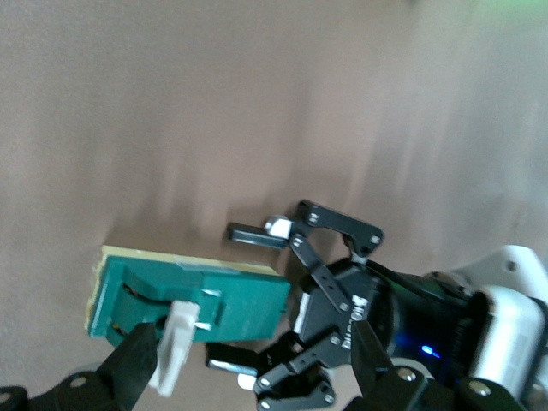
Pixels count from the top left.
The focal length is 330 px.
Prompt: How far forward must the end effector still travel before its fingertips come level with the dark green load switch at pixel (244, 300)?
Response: About 4.8 cm, forward only.

